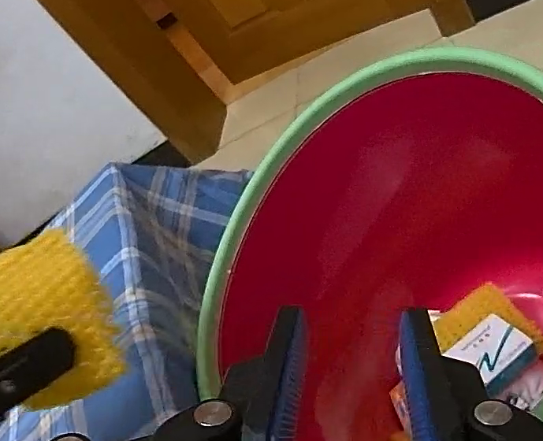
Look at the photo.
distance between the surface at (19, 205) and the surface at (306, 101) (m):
1.2
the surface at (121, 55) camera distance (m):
1.3
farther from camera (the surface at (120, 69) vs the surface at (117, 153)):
surface at (117, 153)
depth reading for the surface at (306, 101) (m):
1.4
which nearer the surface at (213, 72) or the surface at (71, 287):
surface at (71, 287)
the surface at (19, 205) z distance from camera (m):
1.8
